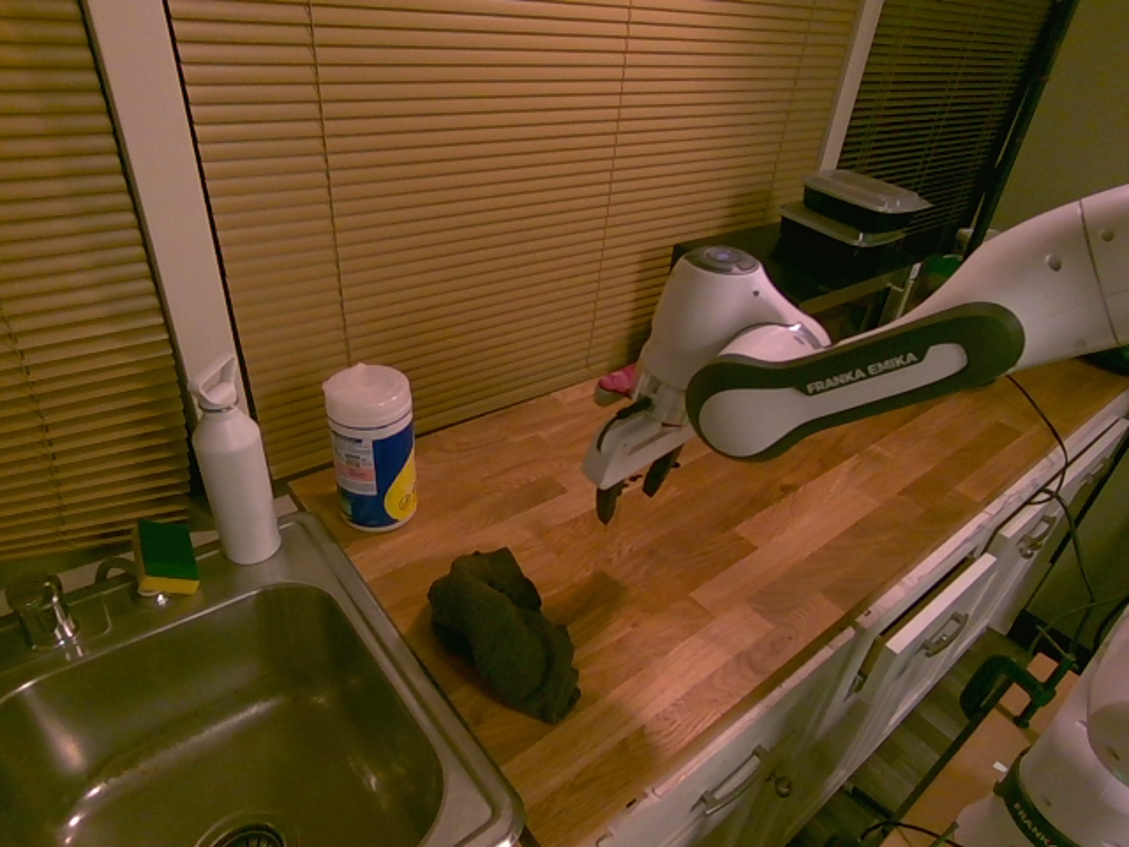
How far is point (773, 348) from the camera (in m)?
0.614
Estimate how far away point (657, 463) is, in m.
0.886
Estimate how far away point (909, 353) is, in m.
0.515
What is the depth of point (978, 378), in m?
0.507
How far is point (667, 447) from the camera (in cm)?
80.6
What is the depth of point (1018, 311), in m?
0.491
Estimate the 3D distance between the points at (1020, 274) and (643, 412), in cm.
35.1
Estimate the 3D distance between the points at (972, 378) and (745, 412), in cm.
16.5
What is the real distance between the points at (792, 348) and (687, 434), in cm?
22.5
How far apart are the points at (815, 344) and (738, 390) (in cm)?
11.5
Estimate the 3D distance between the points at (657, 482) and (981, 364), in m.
0.452
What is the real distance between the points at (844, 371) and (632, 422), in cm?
24.4
